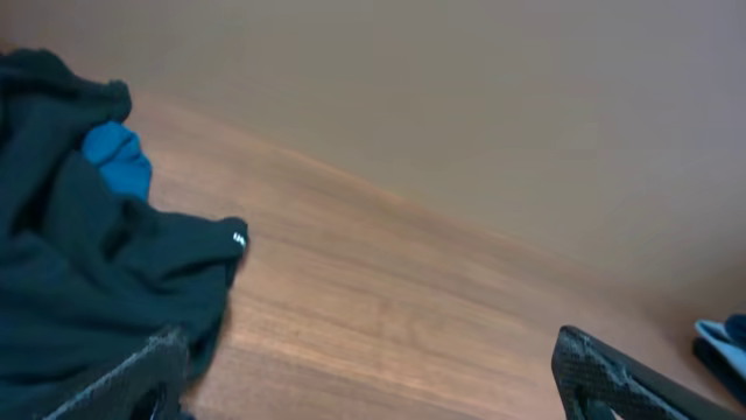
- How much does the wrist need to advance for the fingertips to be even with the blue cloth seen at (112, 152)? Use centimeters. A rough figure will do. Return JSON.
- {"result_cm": 30}
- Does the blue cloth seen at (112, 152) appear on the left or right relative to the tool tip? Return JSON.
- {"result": "left"}
